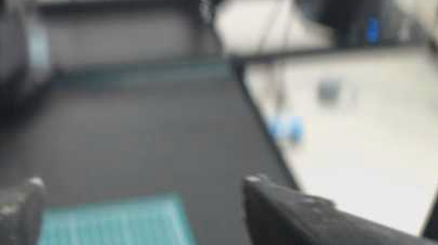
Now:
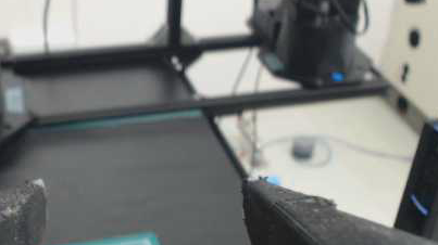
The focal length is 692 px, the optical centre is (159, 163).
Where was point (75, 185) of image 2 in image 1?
[99, 145]
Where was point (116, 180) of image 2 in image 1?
[141, 140]
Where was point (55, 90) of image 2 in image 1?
[81, 40]
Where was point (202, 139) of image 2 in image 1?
[229, 97]
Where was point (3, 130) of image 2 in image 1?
[27, 85]
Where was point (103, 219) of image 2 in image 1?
[127, 182]
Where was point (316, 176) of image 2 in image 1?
[342, 120]
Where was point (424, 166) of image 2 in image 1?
out of view
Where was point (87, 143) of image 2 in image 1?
[112, 100]
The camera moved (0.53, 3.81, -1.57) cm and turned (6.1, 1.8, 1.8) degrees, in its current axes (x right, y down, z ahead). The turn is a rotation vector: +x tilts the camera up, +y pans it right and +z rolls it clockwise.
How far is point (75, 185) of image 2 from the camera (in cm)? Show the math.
Same point in image 1: (99, 145)
Lens distortion: small
With the camera's turn undone = (99, 145) rotated by (-6.1, -1.8, -1.8) degrees = (77, 221)
Shift in y = 221 - 185 = 36 px
Pixels from centre = 221 - 163 = 58 px
Depth = (focal length * move down - pixels from centre * move ahead) / shift = (692 * 3.81 - 58 * (-1.57)) / 36 = (2636.52 - (-91.06)) / 36 = 2727.58 / 36 = 75.8 cm
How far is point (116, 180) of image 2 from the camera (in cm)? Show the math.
Same point in image 1: (141, 140)
Lens distortion: small
With the camera's turn undone = (141, 140) rotated by (-6.1, -1.8, -1.8) degrees = (120, 215)
Shift in y = 215 - 180 = 35 px
Pixels from centre = 215 - 163 = 52 px
Depth = (focal length * move down - pixels from centre * move ahead) / shift = (692 * 3.81 - 52 * (-1.57)) / 35 = (2636.52 - (-81.64)) / 35 = 2718.16 / 35 = 77.7 cm
